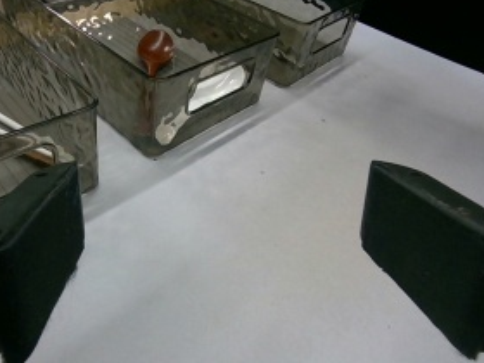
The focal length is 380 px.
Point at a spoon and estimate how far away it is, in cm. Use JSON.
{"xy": [156, 42], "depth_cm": 40.2}
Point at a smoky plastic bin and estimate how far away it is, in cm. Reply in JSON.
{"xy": [85, 4], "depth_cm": 47.2}
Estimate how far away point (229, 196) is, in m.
0.293
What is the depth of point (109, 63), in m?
0.291
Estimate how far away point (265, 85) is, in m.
0.420
